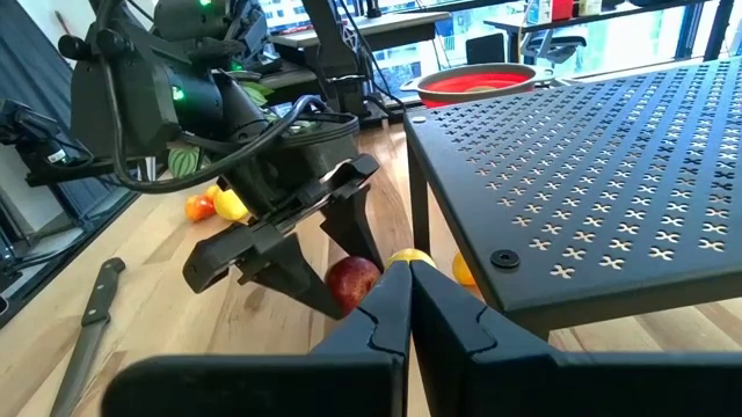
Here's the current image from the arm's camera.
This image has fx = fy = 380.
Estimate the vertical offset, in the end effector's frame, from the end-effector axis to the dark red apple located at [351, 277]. In the tool frame, the vertical correction needed to align with the dark red apple located at [351, 277] is 3.7 inches down.
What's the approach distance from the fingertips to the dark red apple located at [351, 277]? Something like 6.1 inches.
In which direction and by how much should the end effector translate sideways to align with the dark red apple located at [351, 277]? 1.3 inches left to line up with the dark red apple located at [351, 277].
